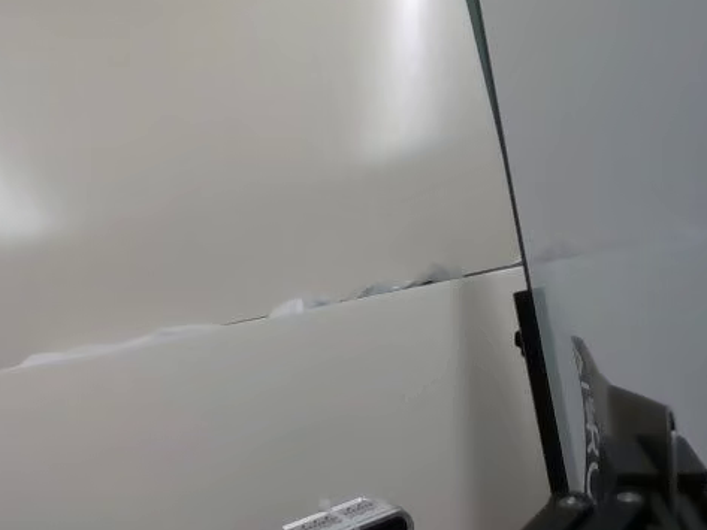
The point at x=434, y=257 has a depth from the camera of 50in.
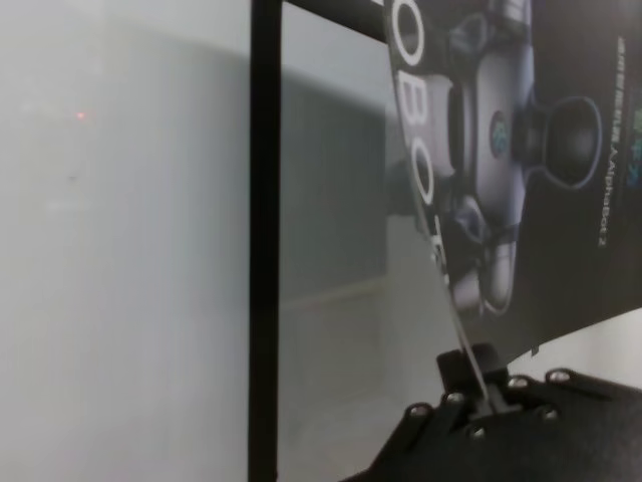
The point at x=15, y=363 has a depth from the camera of 7in.
